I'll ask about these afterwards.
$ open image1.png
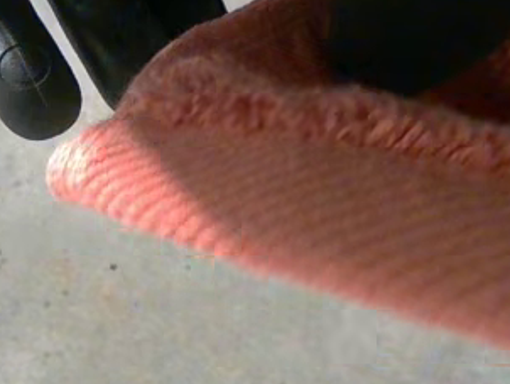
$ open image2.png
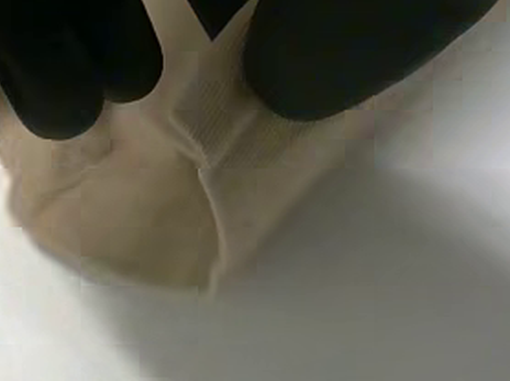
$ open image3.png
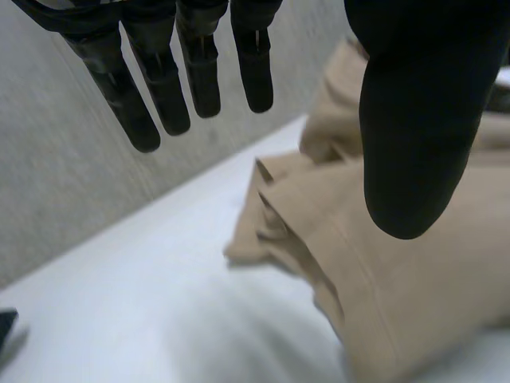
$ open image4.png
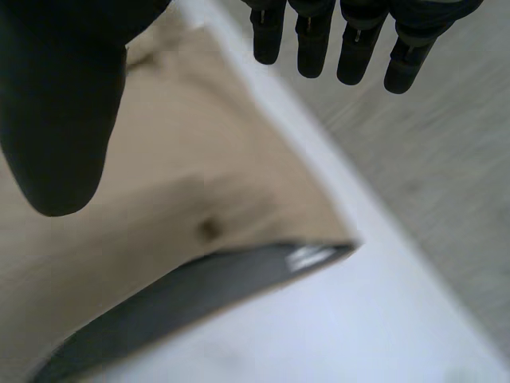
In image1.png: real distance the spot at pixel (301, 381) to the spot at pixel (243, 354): 2.5 in
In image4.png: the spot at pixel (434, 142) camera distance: 22.3 in
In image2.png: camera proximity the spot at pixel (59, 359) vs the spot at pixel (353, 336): The spot at pixel (353, 336)
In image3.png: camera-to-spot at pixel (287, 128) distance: 34.6 in
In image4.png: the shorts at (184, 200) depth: 11.2 in
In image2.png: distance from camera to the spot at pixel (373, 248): 7.3 in
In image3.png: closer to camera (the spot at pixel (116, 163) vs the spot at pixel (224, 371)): The spot at pixel (224, 371)
